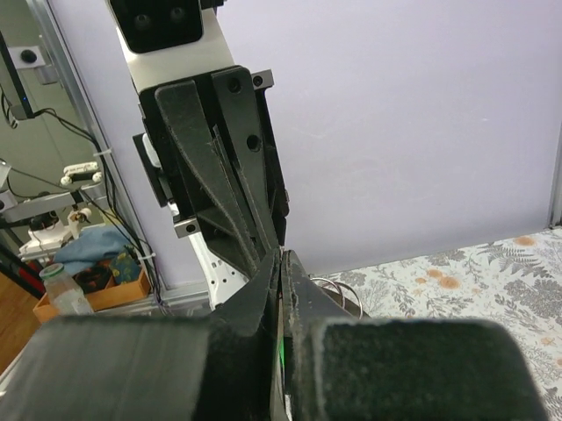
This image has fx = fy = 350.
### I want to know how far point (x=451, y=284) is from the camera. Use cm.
Point (x=451, y=284) sits 69.9 centimeters from the camera.

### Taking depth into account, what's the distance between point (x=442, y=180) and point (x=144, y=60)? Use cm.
Between point (x=442, y=180) and point (x=144, y=60), the distance is 77.1 centimeters.

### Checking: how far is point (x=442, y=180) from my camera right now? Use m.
From where the picture was taken, point (x=442, y=180) is about 0.808 meters away.

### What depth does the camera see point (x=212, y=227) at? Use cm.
Point (x=212, y=227) is at a depth of 21.7 centimeters.

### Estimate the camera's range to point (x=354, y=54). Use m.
Point (x=354, y=54) lies at roughly 0.688 meters from the camera.

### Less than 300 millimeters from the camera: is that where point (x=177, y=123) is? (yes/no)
Yes

